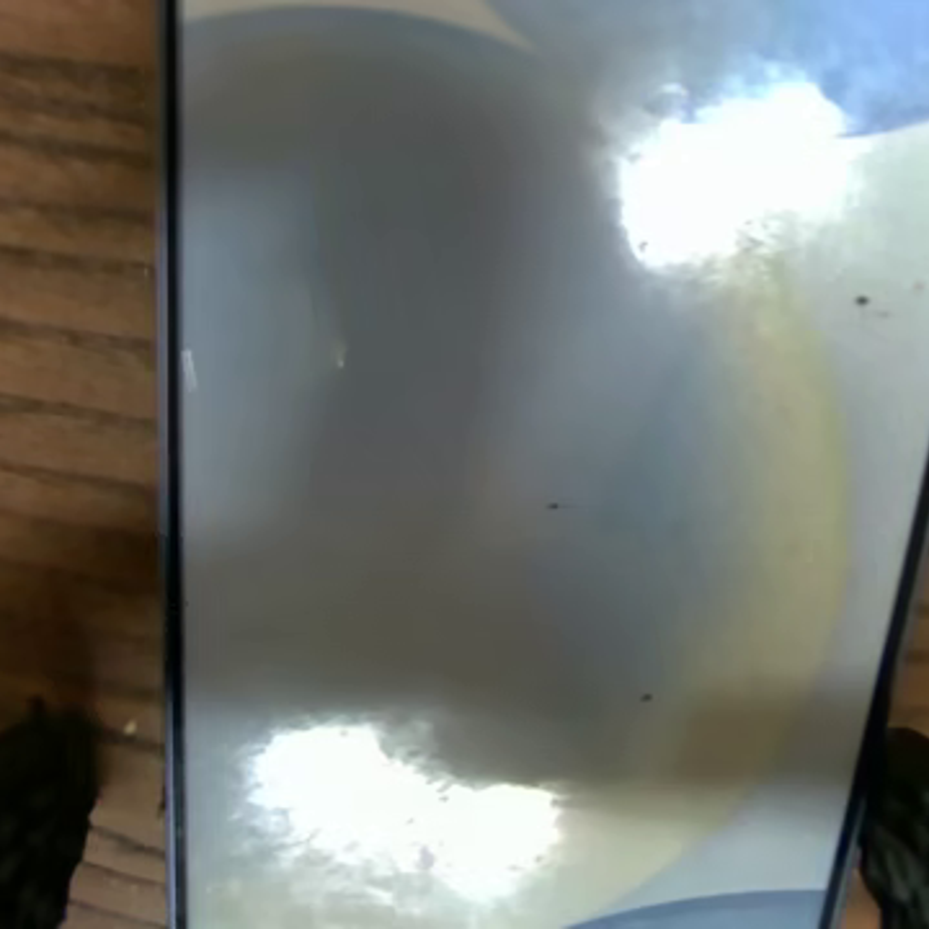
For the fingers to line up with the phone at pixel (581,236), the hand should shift 11 millimetres right.
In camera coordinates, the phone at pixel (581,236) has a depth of 82 millimetres.
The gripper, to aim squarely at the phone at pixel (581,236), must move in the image up.
